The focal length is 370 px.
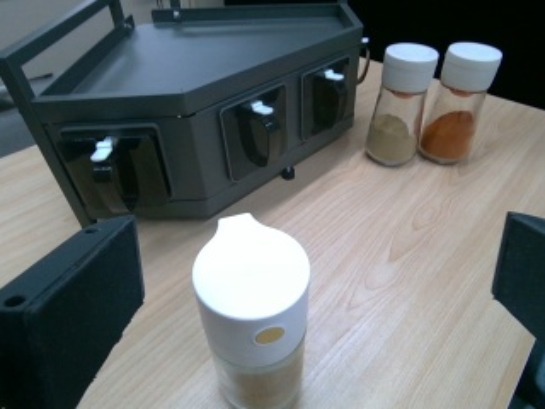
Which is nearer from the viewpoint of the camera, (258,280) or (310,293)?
(258,280)

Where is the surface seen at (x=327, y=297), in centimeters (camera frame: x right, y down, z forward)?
(5.2, 8.7, 34.5)

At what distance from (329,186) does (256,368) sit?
11.59 inches

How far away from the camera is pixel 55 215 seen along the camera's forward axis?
48.1 centimetres

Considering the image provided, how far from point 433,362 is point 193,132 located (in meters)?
0.296

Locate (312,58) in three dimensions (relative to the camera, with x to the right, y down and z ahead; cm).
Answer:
(4.7, -17.2, 43.7)

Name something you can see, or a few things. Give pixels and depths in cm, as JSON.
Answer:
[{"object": "spouted shaker", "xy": [251, 321], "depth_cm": 20.5}]

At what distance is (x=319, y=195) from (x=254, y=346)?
279 mm

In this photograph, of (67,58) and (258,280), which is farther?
(67,58)

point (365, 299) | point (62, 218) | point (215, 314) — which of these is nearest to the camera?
point (215, 314)

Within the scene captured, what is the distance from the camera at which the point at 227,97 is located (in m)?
0.387

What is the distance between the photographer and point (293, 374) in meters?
0.255

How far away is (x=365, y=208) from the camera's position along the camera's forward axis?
44.7 centimetres

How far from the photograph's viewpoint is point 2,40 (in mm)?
1398

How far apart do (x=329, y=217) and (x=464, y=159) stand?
0.257 m

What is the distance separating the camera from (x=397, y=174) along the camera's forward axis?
50.9 cm

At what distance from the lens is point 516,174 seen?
0.513 metres

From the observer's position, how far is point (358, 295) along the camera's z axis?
1.130 feet
